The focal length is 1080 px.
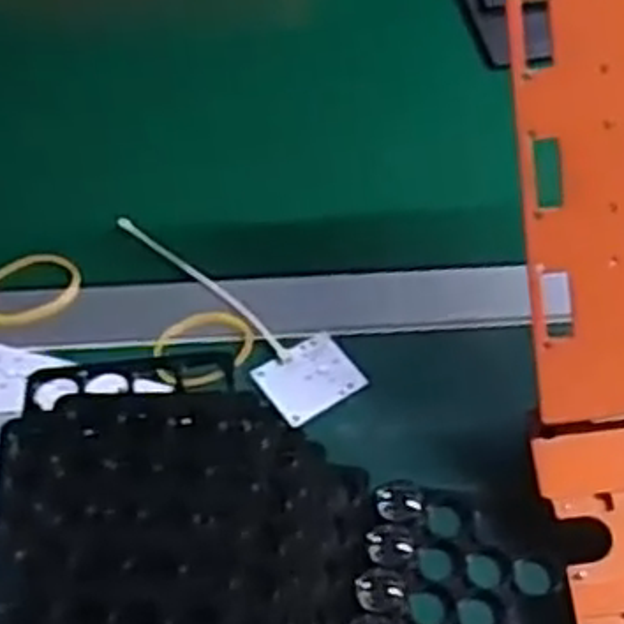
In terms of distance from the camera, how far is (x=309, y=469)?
0.534 metres

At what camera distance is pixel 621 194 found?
0.484m

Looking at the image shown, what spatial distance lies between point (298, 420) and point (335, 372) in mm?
34

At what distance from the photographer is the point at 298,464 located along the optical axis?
0.529m

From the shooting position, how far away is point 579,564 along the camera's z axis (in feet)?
1.539

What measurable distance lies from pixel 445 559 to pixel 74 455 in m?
0.177

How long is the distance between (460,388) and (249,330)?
0.401ft

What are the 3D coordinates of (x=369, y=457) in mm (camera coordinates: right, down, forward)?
(30, 75, 557)

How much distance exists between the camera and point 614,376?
0.499 m

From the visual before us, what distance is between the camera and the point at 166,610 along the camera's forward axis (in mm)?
451

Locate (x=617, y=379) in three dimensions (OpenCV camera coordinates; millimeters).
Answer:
(145, 32, 499)

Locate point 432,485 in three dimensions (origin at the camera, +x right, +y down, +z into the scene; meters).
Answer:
(0.061, 0.088, 0.540)

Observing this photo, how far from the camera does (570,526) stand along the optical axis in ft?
1.593

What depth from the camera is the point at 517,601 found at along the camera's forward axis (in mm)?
491

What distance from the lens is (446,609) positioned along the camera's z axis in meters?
0.497
